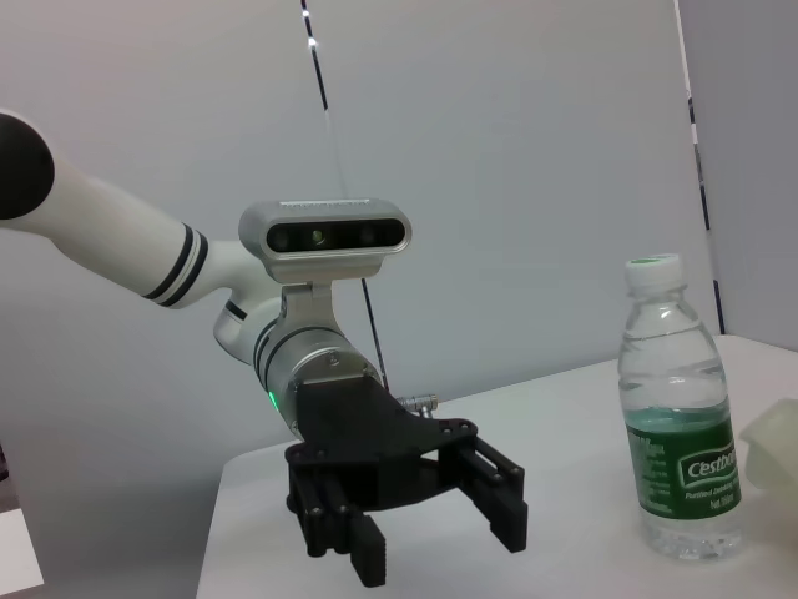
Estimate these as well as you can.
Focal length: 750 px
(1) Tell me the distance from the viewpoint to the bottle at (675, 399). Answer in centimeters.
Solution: approx. 43.9 cm
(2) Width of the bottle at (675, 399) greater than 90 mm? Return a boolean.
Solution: false
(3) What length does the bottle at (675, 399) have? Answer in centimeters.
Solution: approx. 18.1 cm
